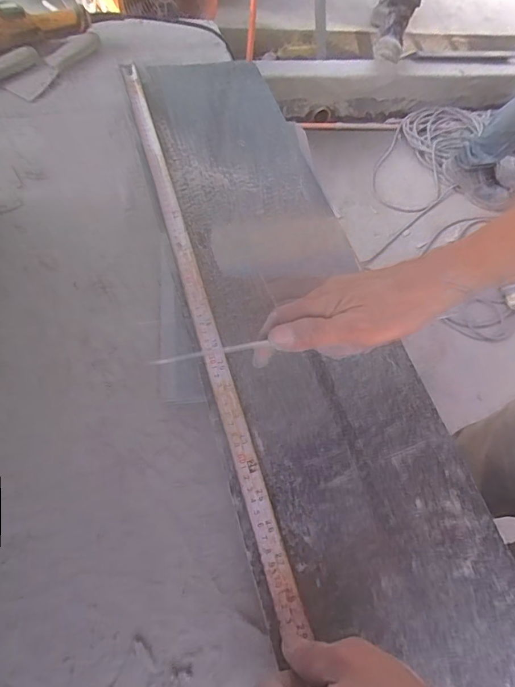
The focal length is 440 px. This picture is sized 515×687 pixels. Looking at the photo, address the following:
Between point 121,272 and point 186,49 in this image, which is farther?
point 186,49

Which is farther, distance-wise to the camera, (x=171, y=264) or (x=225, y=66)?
(x=225, y=66)

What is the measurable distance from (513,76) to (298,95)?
1197 mm

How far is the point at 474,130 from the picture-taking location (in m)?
2.209

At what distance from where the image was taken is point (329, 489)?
38.0 centimetres

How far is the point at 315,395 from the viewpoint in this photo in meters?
0.422

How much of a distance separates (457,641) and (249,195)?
1.608 feet

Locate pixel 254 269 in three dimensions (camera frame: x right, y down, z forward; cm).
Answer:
(-0.3, -8.2, 48.5)

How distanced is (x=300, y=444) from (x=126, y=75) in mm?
566

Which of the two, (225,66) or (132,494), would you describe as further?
(225,66)

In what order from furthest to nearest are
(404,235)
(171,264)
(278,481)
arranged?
1. (404,235)
2. (171,264)
3. (278,481)

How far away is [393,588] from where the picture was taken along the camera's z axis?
349mm

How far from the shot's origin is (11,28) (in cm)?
65.3

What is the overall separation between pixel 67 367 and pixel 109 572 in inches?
7.62

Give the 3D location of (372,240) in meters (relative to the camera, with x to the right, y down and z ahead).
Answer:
(0.448, -0.400, 1.702)

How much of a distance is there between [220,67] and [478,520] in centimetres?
73.2

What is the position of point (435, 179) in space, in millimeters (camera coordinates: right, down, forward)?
(803, -737, 1970)

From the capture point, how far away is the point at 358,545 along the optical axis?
0.360m

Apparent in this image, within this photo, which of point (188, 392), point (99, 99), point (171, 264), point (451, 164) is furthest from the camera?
point (451, 164)

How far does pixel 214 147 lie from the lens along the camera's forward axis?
1.884 feet

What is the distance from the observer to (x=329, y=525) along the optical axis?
0.365 metres

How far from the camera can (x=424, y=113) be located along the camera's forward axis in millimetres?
2171

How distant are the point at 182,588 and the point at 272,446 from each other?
0.138 metres
